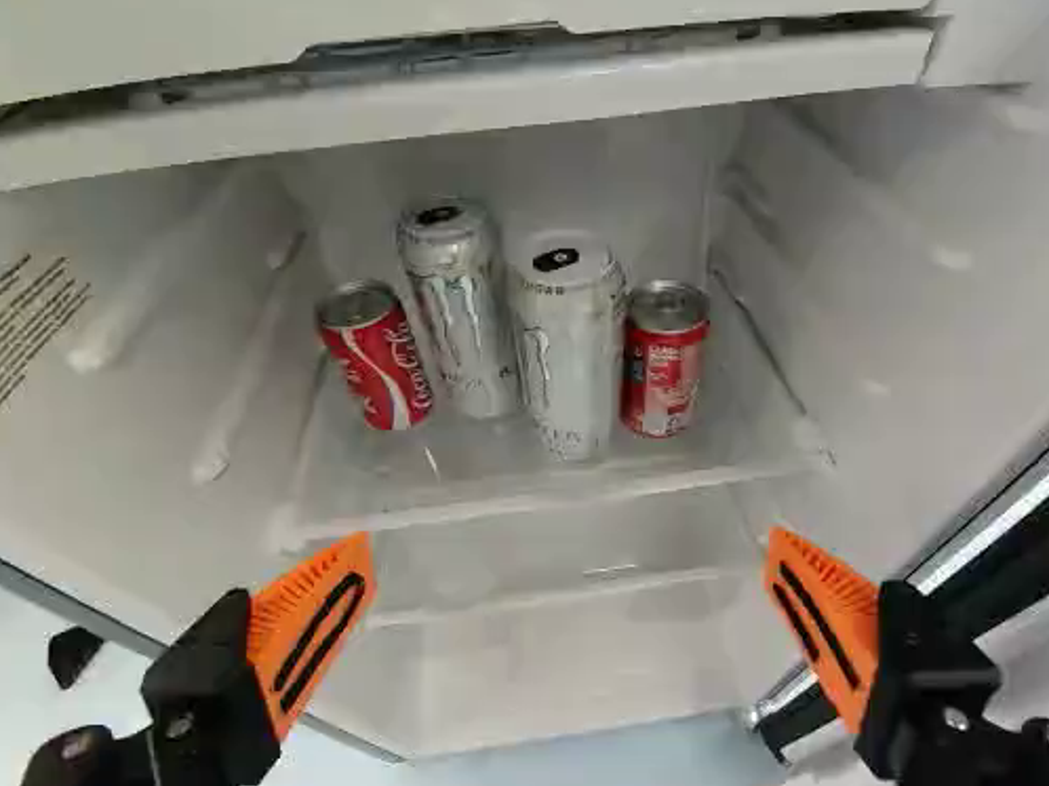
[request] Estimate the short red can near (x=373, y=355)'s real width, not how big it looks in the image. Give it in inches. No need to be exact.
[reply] About 2 inches, judging by the image.
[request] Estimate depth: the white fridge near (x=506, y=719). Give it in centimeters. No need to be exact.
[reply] Depth: 60 centimeters.
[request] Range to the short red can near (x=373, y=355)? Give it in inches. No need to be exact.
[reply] Its depth is about 13 inches.
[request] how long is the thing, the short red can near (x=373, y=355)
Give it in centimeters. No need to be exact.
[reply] 11 centimeters, roughly.
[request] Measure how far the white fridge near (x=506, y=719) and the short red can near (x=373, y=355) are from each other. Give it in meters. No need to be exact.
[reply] approx 0.47 meters
